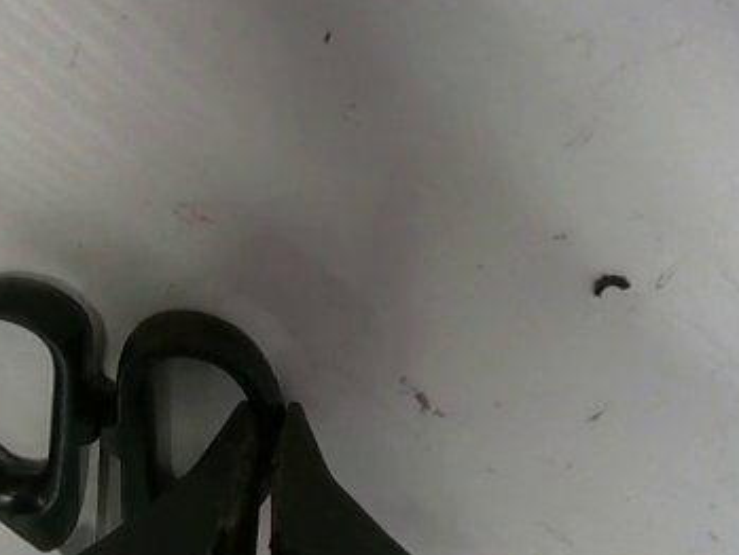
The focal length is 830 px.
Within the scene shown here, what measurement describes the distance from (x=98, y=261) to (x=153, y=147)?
0.075 ft

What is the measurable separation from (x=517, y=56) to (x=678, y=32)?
2.1cm

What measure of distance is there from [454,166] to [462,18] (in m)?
0.021

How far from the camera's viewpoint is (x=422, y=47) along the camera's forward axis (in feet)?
0.377

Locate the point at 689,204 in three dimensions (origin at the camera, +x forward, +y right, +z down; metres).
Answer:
(0.127, 0.047, -0.011)

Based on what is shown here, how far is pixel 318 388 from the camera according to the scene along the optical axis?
0.146 meters

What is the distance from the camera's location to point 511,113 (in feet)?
0.393

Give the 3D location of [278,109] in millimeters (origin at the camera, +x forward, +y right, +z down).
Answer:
(119, -13, -24)

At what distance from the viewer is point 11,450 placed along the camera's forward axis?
0.151m

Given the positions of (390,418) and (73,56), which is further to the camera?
(390,418)

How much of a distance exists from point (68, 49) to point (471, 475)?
10.1 cm

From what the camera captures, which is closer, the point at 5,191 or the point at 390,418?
the point at 5,191

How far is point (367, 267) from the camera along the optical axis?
0.133 m

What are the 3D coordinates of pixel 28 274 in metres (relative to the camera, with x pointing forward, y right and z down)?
(0.133, -0.056, -0.001)

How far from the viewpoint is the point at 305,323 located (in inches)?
5.45

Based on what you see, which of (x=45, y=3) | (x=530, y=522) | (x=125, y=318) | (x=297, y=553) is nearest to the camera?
(x=297, y=553)

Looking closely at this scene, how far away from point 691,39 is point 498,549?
103mm

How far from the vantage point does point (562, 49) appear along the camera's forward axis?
0.377 feet

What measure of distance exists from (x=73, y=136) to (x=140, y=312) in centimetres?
3.2

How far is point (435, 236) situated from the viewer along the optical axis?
0.426ft

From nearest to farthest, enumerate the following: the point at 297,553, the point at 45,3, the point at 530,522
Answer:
the point at 297,553 → the point at 45,3 → the point at 530,522

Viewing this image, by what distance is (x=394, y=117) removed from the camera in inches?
4.72

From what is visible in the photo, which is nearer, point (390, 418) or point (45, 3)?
point (45, 3)
